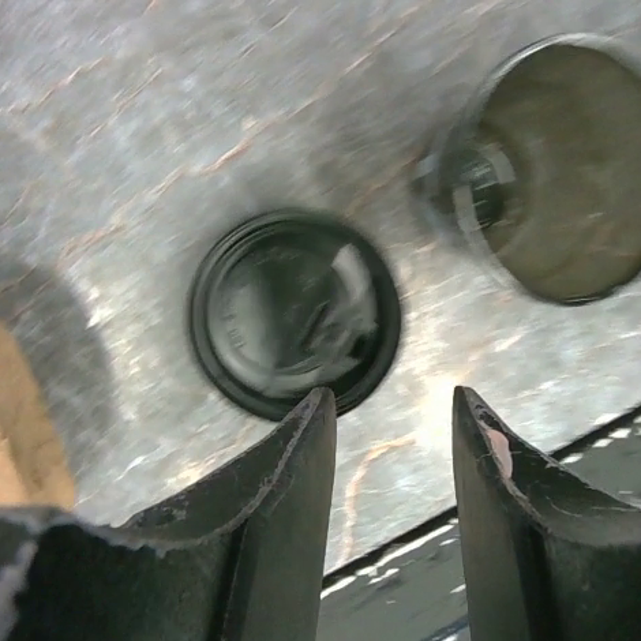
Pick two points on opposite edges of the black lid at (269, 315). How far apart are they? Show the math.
Actual span: about 9.1 cm
Opposite edges: (190, 324), (398, 303)
Span in pixels = sqrt((398 - 190)^2 + (324 - 303)^2) = 209 px
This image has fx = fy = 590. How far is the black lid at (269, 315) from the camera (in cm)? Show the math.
Depth = focal length * actual span / span in pixels = 590 * 9.1 / 209 = 25.7 cm
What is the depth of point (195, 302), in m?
0.255
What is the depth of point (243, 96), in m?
0.249
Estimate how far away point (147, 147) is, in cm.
24.2
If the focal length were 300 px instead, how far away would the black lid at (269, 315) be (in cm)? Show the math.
Depth = focal length * actual span / span in pixels = 300 * 9.1 / 209 = 13.1 cm
